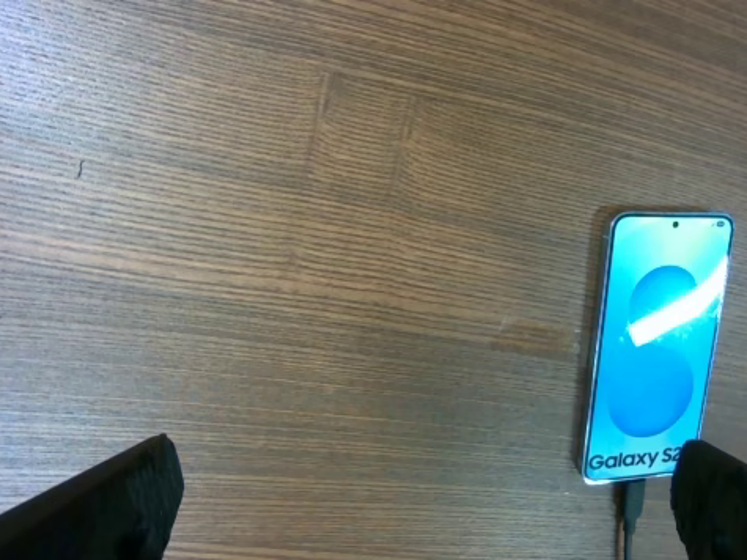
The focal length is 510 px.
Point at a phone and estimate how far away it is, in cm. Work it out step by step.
Pixel: (670, 246)
Opposite edges: (633, 479), (675, 213)
Apparent span = √((675 − 633)² + (479 − 213)²) = 269 px
Real span ≈ 14.4 cm
Distance = focal length × real span ÷ apparent span = 510 × 14.4 ÷ 269 = 27.3 cm
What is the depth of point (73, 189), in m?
0.195
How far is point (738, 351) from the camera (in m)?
0.286
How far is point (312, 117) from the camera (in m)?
0.208
